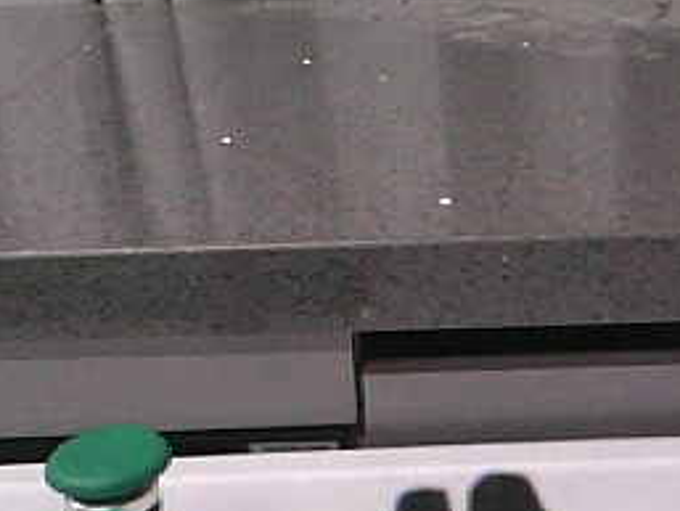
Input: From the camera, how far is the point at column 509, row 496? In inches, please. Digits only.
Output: 4.3
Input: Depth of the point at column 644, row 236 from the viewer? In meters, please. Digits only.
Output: 0.520
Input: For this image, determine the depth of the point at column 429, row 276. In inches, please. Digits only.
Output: 20.9
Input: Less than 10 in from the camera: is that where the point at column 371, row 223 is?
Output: no
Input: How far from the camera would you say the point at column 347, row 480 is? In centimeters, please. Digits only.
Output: 54.7
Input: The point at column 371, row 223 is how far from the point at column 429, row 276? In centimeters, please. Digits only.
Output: 3.7
